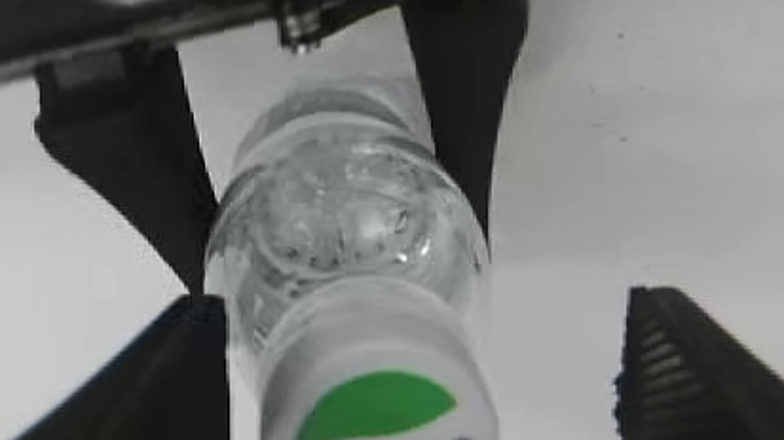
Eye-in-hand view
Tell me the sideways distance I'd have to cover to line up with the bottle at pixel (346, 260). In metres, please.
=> 0.014 metres left
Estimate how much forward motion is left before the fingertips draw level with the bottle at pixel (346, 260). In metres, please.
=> 0.037 metres
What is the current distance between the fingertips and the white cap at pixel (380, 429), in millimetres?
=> 11 millimetres
